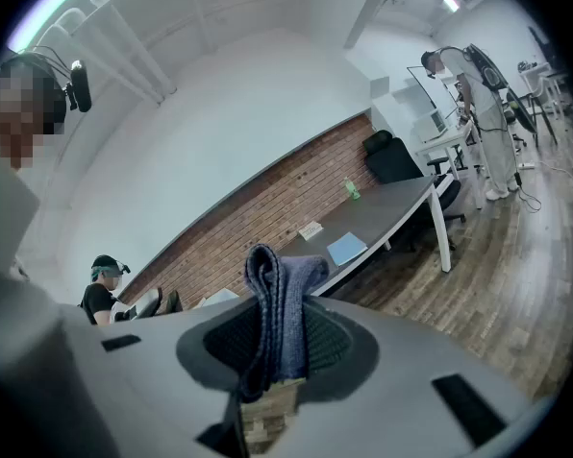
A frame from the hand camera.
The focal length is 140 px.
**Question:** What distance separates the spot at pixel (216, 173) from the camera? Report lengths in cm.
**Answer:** Approx. 108.2 centimeters

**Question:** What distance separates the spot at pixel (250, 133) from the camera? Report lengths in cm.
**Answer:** Approx. 107.5 centimeters

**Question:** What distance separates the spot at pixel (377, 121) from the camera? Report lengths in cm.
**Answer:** Approx. 122.6 centimeters

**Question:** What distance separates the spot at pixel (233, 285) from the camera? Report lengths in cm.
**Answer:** Approx. 134.9 centimeters

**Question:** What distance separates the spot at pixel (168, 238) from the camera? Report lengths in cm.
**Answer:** Approx. 109.7 centimeters

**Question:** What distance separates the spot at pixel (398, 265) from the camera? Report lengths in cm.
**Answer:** Approx. 117.5 centimeters

